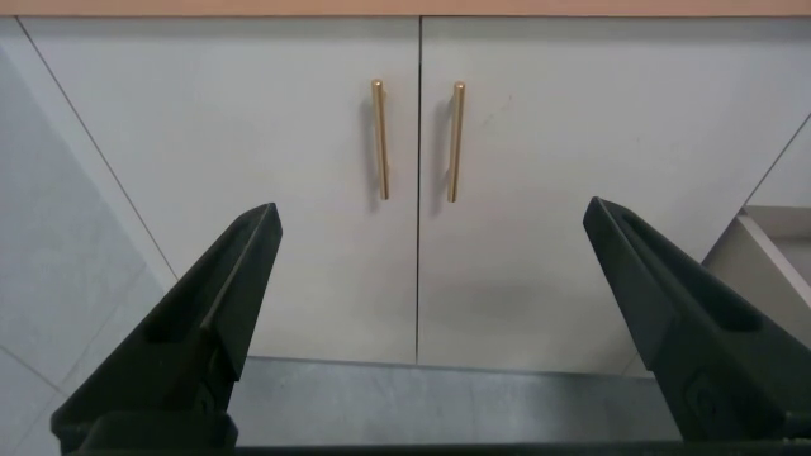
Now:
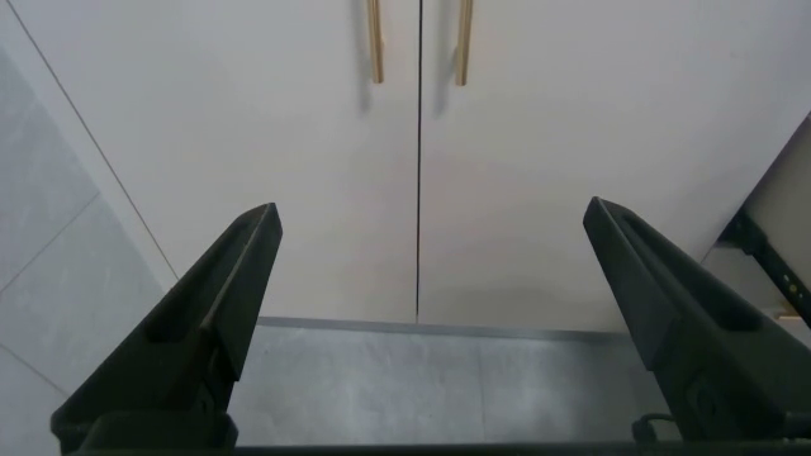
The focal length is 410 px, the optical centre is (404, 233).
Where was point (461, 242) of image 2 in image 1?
[455, 304]
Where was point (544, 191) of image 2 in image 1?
[524, 269]
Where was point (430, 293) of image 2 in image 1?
[428, 341]
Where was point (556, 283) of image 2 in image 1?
[538, 335]
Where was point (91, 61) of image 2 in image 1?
[149, 174]
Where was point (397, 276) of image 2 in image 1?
[399, 329]
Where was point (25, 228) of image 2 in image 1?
[92, 304]
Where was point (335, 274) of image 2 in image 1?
[345, 326]
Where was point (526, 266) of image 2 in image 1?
[511, 323]
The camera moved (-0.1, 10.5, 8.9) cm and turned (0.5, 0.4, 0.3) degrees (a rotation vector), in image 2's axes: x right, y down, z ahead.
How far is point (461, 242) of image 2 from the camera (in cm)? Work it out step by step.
In image 1: (455, 304)
Lens distortion: small
With the camera's turn undone = (455, 304) rotated by (-0.5, -0.4, -0.3) degrees = (453, 307)
Shift in y = 307 - 242 = 65 px
Pixels from centre = 307 - 233 = 74 px
Depth = (focal length · move down - pixels from centre · move ahead) / shift = (410 · 10.5 - 74 · 8.9) / 65 = (4305 - 658.6) / 65 = 3646.4 / 65 = 56.1 cm
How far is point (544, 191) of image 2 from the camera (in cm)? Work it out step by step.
In image 1: (524, 269)
Lens distortion: small
With the camera's turn undone = (524, 269) rotated by (-0.5, -0.4, -0.3) degrees = (521, 272)
Shift in y = 272 - 191 = 81 px
Pixels from centre = 272 - 233 = 39 px
Depth = (focal length · move down - pixels from centre · move ahead) / shift = (410 · 10.5 - 39 · 8.9) / 81 = (4305 - 347.1) / 81 = 3957.9 / 81 = 48.9 cm
